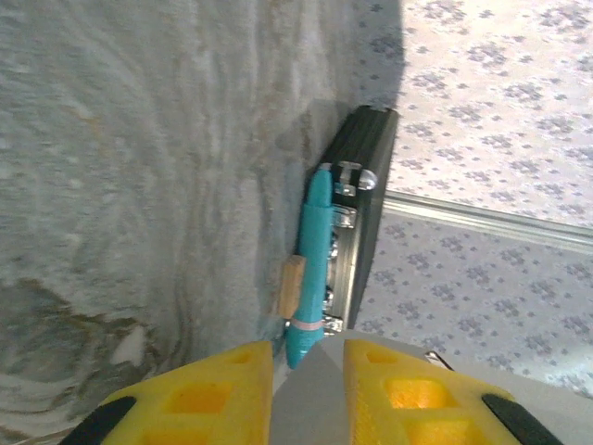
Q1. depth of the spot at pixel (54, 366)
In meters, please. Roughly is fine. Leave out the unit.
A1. 0.12

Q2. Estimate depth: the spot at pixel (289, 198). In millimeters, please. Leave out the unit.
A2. 335

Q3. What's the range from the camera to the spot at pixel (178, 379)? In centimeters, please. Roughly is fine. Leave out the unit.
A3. 7

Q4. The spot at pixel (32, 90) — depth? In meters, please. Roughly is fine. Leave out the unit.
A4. 0.10

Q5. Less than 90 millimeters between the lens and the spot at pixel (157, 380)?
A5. yes

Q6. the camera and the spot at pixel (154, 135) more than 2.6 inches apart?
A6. yes

